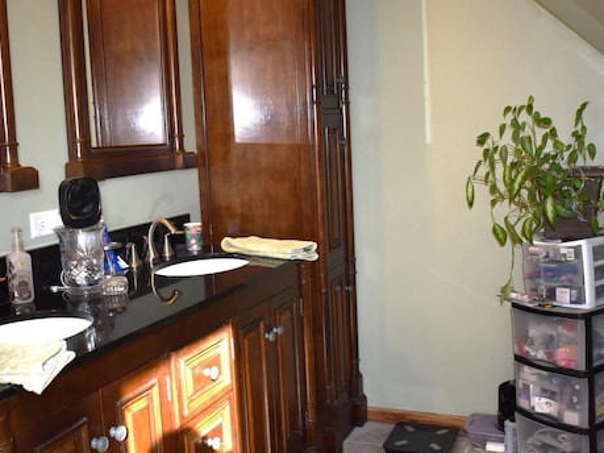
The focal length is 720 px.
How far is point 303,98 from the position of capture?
2971 millimetres

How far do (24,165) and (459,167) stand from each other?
186 centimetres

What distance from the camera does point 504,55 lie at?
312cm

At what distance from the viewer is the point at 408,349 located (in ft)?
11.4

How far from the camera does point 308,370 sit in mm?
2851

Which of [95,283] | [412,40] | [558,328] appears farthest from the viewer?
[412,40]

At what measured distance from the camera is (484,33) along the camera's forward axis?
3136mm

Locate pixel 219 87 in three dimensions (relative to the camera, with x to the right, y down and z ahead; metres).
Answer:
(-0.35, -0.60, 3.09)

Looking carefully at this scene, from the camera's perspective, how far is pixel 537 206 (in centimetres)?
277

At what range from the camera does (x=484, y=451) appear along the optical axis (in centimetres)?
318

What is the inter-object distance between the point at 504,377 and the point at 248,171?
4.93ft

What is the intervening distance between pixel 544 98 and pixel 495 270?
79 cm

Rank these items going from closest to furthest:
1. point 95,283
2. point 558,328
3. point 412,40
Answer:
point 95,283
point 558,328
point 412,40

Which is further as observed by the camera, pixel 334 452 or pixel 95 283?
pixel 334 452

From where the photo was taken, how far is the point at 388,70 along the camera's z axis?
10.9 feet

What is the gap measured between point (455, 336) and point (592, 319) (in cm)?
80

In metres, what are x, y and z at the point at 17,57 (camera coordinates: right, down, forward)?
(-0.88, -0.52, 2.25)

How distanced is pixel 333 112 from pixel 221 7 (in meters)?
0.65

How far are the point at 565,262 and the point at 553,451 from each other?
74cm

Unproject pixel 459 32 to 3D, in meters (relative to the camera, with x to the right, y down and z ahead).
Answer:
(0.70, -0.87, 3.18)

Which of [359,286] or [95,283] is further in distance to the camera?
[359,286]

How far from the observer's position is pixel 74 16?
7.95 ft
